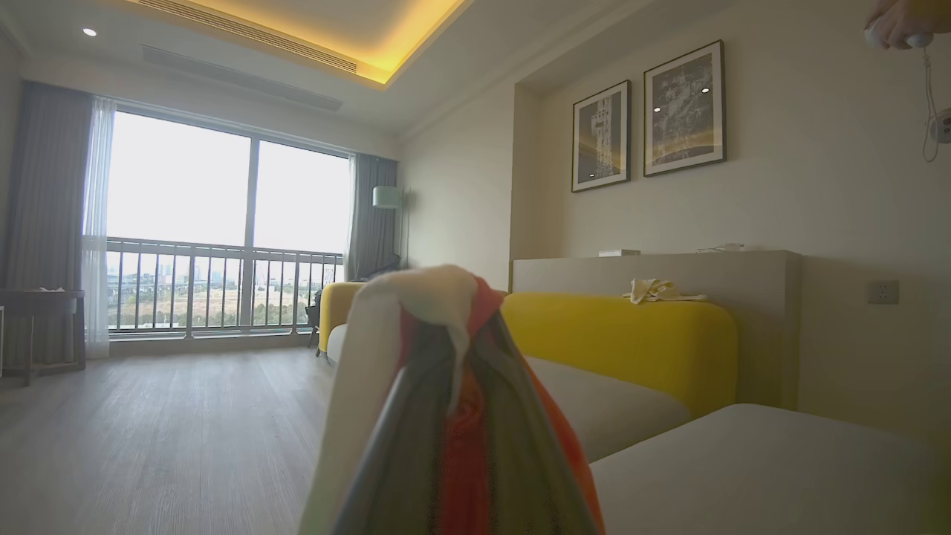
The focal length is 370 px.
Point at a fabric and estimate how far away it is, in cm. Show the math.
Position in the image: (368, 257)
Opposite edges: (351, 217), (394, 217)
Apparent size = 394 - 351 = 43 px
Real size ≈ 41.5 cm
Depth = focal length * real size / apparent size = 370 * 41.5 / 43 = 357.1 cm
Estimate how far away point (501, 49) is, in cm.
241.0
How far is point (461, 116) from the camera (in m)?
2.956
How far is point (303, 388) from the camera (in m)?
2.132
